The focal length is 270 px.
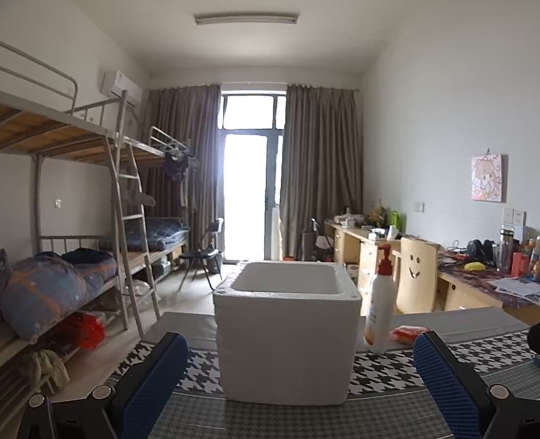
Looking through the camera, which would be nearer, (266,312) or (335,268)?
(266,312)

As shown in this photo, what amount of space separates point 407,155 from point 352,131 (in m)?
1.538

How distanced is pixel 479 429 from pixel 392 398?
1.123 ft

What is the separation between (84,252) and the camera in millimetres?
1660

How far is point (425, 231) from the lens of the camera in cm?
210.4

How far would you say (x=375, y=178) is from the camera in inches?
132.38

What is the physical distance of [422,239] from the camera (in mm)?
2156

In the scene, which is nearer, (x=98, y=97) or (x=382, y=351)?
(x=382, y=351)

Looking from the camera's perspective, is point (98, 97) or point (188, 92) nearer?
point (98, 97)

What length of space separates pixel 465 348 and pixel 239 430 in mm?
455

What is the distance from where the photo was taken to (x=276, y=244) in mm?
4115

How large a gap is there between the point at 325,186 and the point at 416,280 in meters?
2.803

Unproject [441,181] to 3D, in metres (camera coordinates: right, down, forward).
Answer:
(1.358, -0.344, 1.879)

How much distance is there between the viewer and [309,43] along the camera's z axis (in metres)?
3.091

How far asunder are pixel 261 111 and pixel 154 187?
77.23 inches

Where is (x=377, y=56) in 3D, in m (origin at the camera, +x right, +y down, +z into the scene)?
(1.409, -2.357, 3.162)

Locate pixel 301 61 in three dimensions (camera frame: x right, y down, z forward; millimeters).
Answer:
(394, -2384, 3605)

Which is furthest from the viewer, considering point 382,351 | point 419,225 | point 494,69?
point 419,225

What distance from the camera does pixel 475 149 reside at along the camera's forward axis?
4.681 ft

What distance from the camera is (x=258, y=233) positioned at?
4.124m

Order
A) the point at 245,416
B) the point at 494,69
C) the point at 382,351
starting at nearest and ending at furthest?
the point at 245,416 < the point at 382,351 < the point at 494,69

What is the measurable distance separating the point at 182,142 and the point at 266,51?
177.4 centimetres

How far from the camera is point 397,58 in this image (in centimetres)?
255.9
